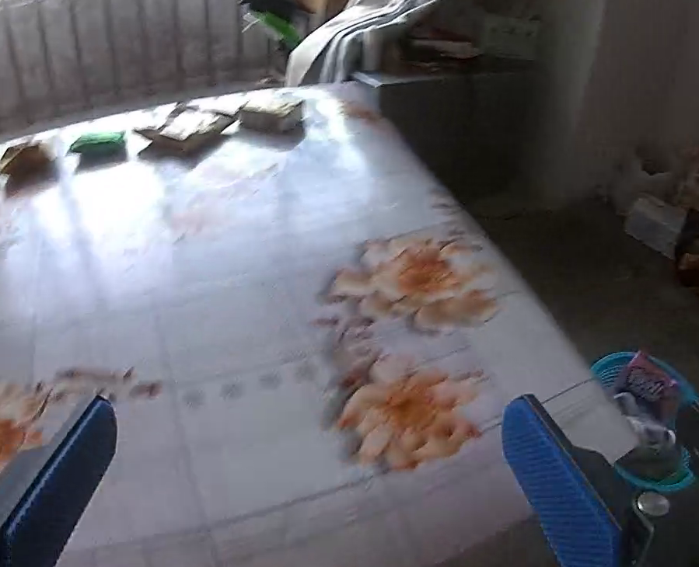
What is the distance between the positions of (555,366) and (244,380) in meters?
0.212

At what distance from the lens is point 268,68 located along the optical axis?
7.011ft

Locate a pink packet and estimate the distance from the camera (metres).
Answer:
(646, 382), 0.662 metres

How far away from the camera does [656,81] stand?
1285 mm

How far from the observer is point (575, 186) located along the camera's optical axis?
1417mm

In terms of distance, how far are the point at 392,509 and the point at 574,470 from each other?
0.574 feet

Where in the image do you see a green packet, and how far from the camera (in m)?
[98, 143], 0.488 m

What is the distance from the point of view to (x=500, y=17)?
108.4 cm

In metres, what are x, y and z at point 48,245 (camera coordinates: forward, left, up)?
(0.367, 0.268, 0.034)

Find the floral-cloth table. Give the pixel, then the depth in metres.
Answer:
(187, 293), 0.339 metres

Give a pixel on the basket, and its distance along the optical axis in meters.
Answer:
(611, 366), 0.684 meters

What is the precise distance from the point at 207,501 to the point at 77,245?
0.873ft

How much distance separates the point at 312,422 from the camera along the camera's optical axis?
0.882 ft

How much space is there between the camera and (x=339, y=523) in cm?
22.5

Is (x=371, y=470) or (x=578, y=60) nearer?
(x=371, y=470)

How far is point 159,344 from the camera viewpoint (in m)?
0.301

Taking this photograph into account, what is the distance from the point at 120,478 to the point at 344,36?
1.038 m

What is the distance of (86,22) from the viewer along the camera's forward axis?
1.579 meters

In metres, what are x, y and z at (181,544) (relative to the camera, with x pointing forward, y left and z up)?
(0.204, 0.081, -0.133)

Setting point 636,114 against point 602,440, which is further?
point 636,114

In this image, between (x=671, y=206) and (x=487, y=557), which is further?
(x=671, y=206)
